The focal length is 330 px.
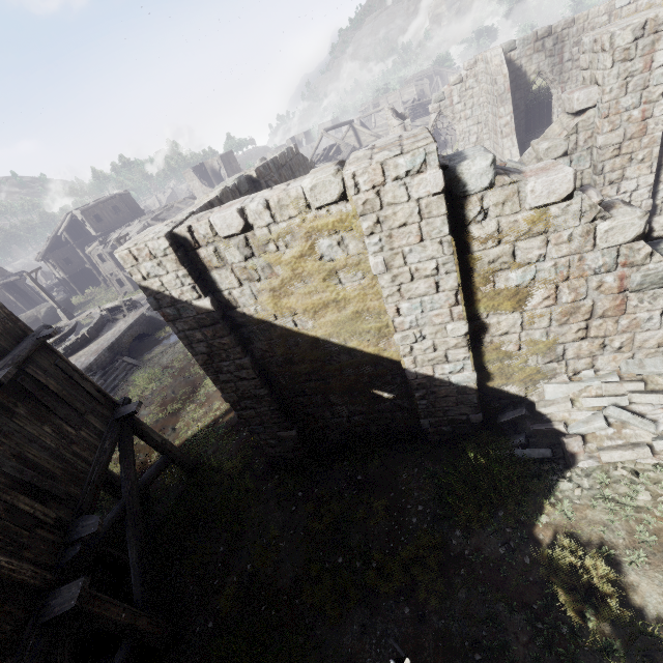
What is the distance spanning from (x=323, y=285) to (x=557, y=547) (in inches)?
228

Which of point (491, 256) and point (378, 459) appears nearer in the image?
point (491, 256)

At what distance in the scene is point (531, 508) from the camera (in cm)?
582

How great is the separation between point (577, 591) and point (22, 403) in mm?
10404

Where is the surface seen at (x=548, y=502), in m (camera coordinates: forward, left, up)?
(5.80, -3.80, -3.00)

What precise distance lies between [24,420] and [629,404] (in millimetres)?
11667

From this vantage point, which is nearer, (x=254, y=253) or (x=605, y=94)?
(x=254, y=253)

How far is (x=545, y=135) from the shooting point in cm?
904

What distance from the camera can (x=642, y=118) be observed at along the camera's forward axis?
7828 millimetres

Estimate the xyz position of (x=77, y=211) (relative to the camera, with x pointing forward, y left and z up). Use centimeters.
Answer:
(3812, 2925, 1376)

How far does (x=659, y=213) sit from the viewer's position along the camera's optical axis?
365 inches

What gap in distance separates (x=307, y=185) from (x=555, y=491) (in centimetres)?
692

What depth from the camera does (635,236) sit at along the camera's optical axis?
508 cm

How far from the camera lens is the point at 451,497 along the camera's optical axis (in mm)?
7016

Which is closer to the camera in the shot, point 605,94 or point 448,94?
point 605,94

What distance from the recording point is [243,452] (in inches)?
464

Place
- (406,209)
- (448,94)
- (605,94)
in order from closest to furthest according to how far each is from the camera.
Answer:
(406,209) → (605,94) → (448,94)

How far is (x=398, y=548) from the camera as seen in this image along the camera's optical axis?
6.83m

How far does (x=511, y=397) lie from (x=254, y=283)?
20.0ft

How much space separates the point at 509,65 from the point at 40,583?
2727 cm

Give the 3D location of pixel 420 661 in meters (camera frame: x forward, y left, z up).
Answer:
(5.25, -1.40, -5.22)

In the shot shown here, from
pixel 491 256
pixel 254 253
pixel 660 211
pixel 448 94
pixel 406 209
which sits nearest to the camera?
pixel 406 209

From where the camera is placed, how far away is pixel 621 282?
18.2 ft
